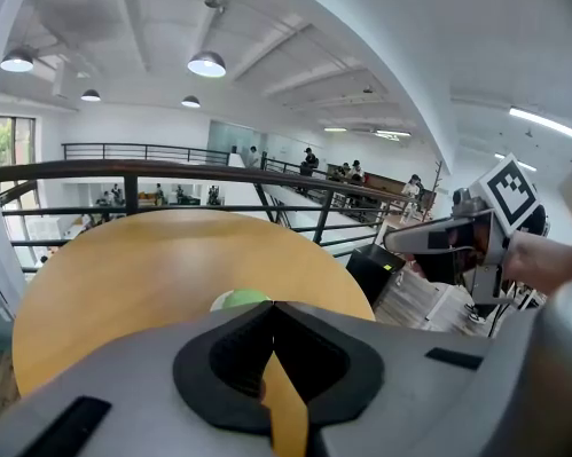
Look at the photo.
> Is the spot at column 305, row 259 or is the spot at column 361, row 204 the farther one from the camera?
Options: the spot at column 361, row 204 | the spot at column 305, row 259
the spot at column 361, row 204
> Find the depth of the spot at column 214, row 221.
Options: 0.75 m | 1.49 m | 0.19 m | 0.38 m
0.75 m
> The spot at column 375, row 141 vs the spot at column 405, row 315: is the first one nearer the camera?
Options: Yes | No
No
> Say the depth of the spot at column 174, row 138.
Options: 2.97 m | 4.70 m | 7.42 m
4.70 m
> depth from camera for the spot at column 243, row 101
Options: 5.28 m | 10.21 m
5.28 m
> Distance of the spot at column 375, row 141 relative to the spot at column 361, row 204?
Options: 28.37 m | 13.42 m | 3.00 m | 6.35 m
3.00 m
